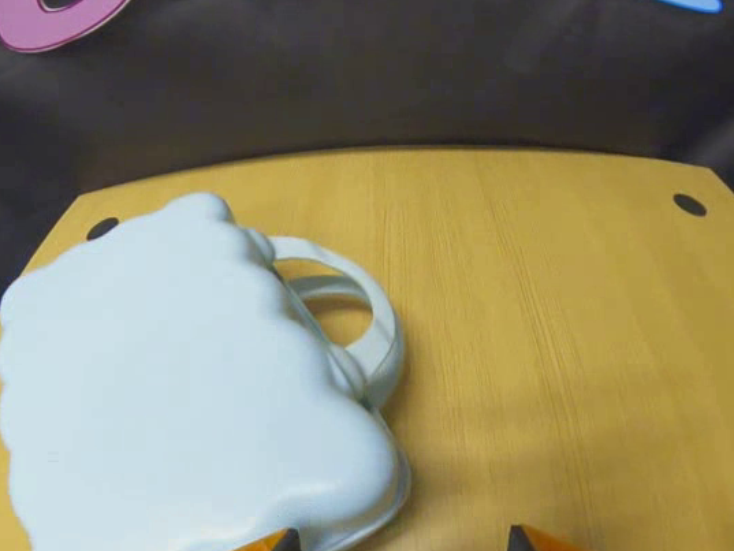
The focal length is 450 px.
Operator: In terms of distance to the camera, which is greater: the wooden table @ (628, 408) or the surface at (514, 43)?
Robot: The surface at (514, 43)
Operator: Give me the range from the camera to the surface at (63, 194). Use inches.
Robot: 26.2 inches
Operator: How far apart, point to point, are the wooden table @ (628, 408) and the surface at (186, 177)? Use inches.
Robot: 28.0 inches
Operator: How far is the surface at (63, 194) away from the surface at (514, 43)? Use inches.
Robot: 30.5 inches
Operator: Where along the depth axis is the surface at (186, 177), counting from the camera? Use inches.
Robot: 26.4 inches
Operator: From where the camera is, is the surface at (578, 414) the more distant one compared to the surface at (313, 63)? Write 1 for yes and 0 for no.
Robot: 0
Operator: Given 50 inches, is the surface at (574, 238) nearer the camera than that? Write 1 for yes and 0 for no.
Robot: 1
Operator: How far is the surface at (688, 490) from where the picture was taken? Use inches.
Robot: 10.0 inches
